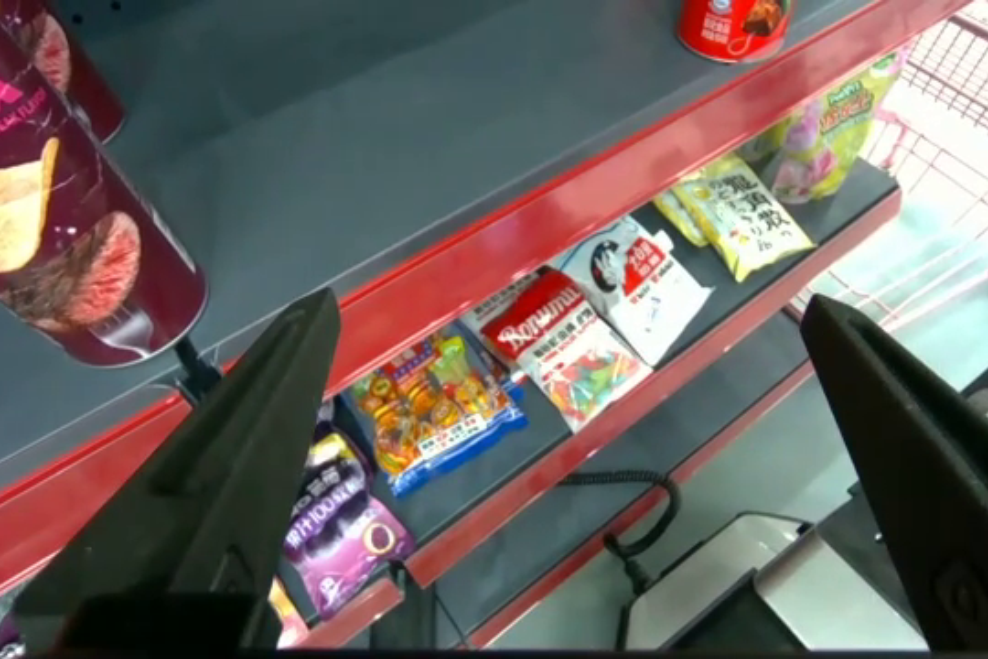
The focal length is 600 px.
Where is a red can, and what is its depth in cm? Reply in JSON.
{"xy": [732, 30], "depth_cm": 35.8}
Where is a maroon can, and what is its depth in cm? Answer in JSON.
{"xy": [61, 240], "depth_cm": 20.9}
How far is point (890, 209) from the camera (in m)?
0.92
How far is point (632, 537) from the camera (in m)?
1.11
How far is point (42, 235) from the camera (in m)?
0.20
